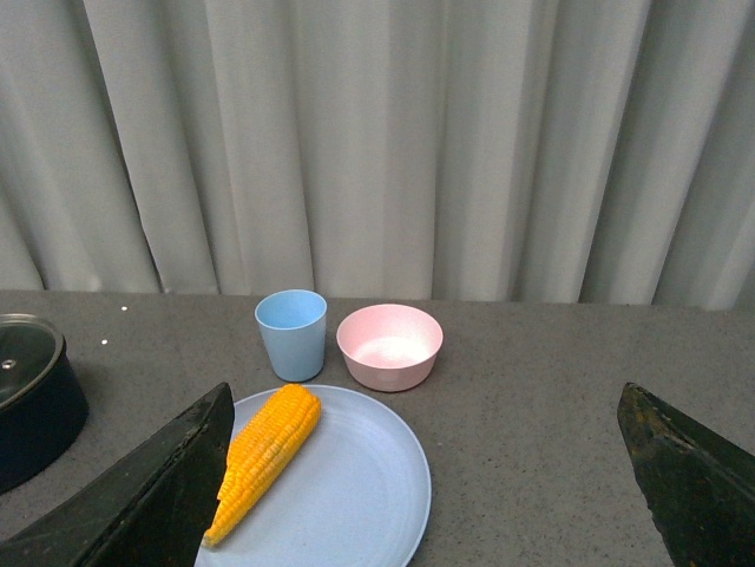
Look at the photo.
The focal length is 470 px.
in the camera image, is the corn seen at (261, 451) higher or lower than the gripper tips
Lower.
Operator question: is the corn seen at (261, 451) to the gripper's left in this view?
Yep.
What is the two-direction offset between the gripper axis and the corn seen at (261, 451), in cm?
10.4 cm to the left and 23.6 cm down.
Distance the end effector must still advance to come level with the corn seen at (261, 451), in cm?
18.8 cm.
